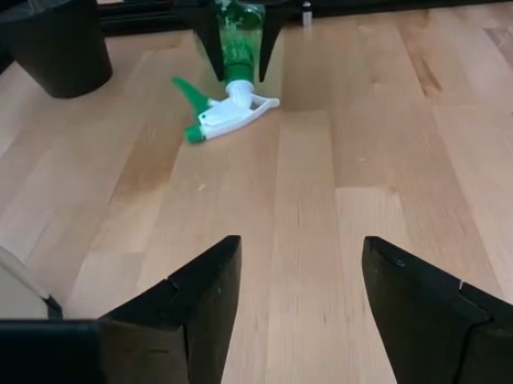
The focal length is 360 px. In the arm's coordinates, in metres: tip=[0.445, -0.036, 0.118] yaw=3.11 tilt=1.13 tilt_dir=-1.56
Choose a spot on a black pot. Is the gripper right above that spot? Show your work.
Black pot: pixel (52, 40)
Where the gripper would land: (307, 379)
Gap right in the picture: about -0.233 m
Gap up in the picture: about 0.294 m
Picture right, in the arm's axes = (cos(yaw), sin(yaw)) = (cos(3.11), sin(3.11)) = (-1.000, 0.032)
Picture up, in the arm's axes = (-sin(yaw), cos(yaw)) = (-0.032, -1.000)
Move = gap right * picture right + gap up * picture up = -0.233 * (-1.000, 0.032) + 0.294 * (-0.032, -1.000) = (0.224, -0.301) m
New position = tip + move = (0.445, -0.036) + (0.224, -0.301) = (0.669, -0.337) m
Length of the move = sqrt(0.224^2 + (-0.301)^2) = 0.375 m
Lined up (within 0.02 m)? 0.375 >= 0.02, so no
